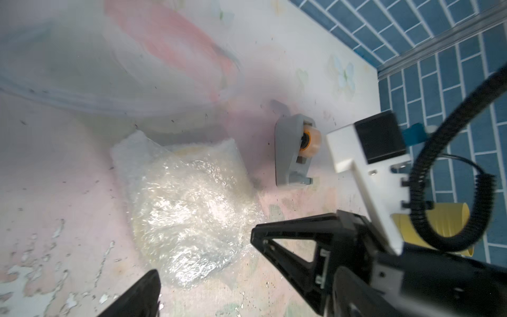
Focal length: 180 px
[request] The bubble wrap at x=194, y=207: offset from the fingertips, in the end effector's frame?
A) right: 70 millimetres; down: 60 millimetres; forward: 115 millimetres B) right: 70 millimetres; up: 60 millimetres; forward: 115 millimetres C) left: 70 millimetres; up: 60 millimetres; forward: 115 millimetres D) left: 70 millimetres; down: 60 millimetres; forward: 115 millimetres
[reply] D
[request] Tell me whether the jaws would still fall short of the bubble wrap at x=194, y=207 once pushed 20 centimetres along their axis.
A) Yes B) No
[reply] B
